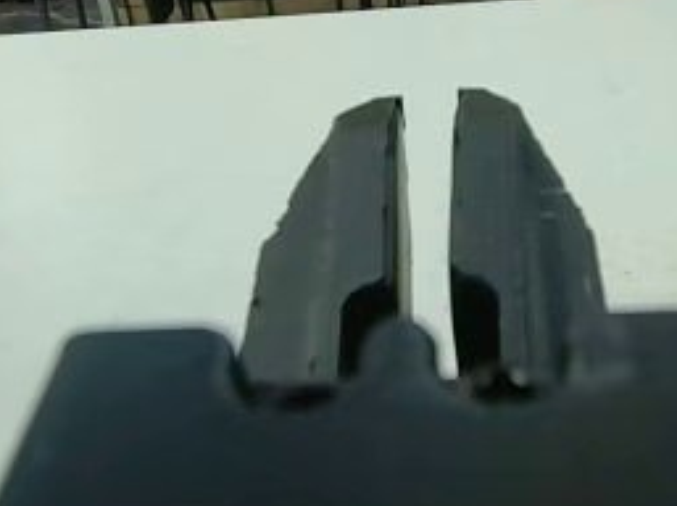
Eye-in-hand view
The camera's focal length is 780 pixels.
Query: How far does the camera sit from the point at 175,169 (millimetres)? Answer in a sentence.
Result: Measured from the camera, the point at 175,169 is 389 millimetres away.
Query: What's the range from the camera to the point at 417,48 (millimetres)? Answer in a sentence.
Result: Along the camera's viewing axis, the point at 417,48 is 496 millimetres out.
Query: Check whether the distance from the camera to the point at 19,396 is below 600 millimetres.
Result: Yes
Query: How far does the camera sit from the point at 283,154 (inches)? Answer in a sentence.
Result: From the viewpoint of this photo, the point at 283,154 is 15.3 inches away.
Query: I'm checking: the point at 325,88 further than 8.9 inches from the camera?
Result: Yes
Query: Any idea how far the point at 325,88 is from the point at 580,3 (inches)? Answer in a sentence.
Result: The 3D distance between the point at 325,88 and the point at 580,3 comes to 8.5 inches.
